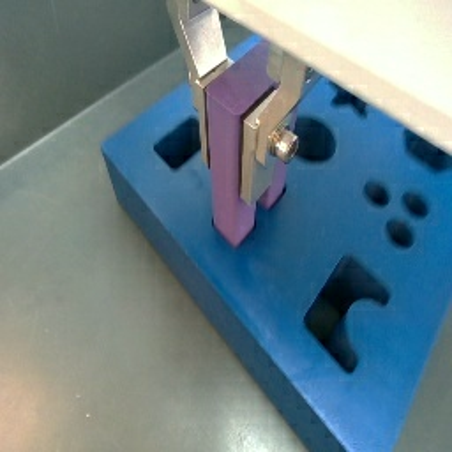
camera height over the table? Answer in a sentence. The lens's height over the table is 19.6 cm.
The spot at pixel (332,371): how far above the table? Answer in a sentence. Measured up from the table, the spot at pixel (332,371) is at 4.9 cm.
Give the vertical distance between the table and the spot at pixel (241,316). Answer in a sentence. The spot at pixel (241,316) is 4.9 cm above the table.
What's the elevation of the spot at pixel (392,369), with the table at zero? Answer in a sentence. The spot at pixel (392,369) is 4.9 cm above the table.
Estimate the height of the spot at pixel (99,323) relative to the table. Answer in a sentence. The spot at pixel (99,323) is 0.0 cm above the table.
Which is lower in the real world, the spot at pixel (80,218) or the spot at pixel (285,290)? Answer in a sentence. The one that's lower is the spot at pixel (80,218).
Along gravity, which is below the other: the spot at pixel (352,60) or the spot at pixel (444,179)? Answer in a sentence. Of the spot at pixel (352,60) and the spot at pixel (444,179), the spot at pixel (444,179) is lower.
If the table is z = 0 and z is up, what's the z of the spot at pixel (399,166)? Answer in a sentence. The spot at pixel (399,166) is 4.8 cm above the table.
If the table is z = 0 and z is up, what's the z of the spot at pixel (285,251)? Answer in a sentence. The spot at pixel (285,251) is 4.9 cm above the table.
